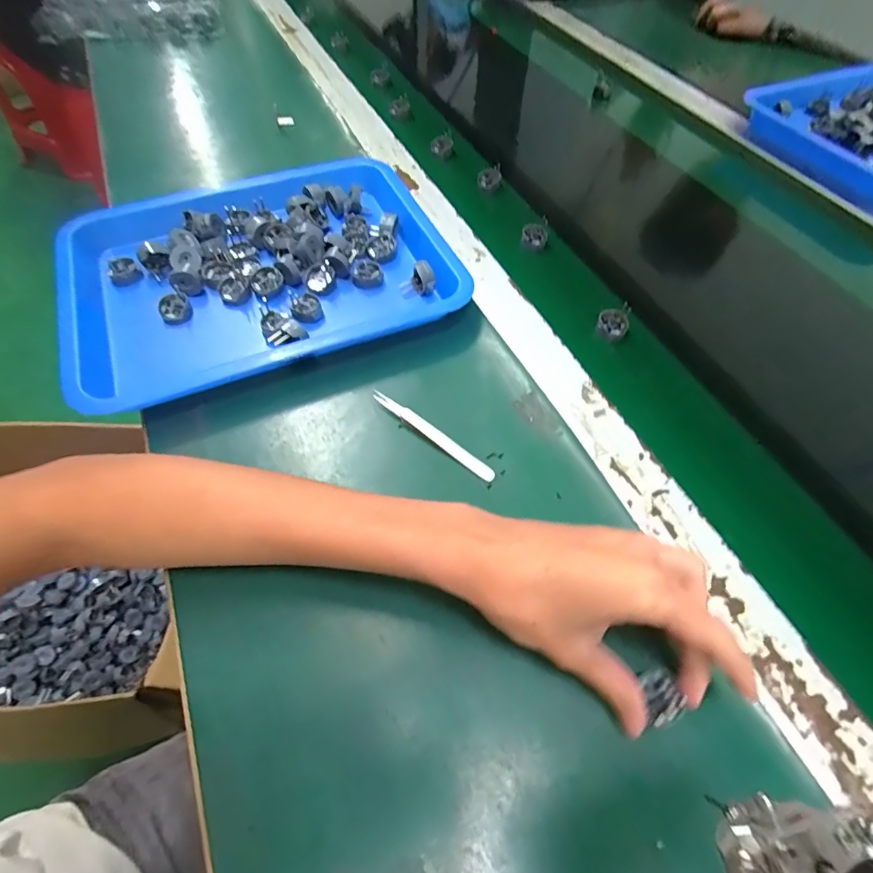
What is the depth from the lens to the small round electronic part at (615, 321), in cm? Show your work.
Opposite edges: (625, 302), (608, 340)
Real size across the line of sight ≈ 3.8 cm
Apparent size = √((625 − 608)² + (340 − 302)²) = 42 px
Focal length ≈ 490 px
Distance from the camera = focal length × real size / apparent size = 490 × 3.8 / 42 = 44.3 cm
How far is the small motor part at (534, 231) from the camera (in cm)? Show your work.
Opposite edges: (542, 216), (542, 250)
Real size across the line of sight ≈ 3.6 cm
Apparent size = 250 − 216 = 34 px
Distance from the camera = focal length × real size / apparent size = 490 × 3.6 / 34 = 51.9 cm
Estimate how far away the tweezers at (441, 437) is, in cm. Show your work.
Opposite edges: (373, 391), (494, 480)
Real size across the line of sight ≈ 11.4 cm
Apparent size = √((494 − 373)² + (480 − 391)²) = 150 px
Distance from the camera = focal length × real size / apparent size = 490 × 11.4 / 150 = 37.2 cm
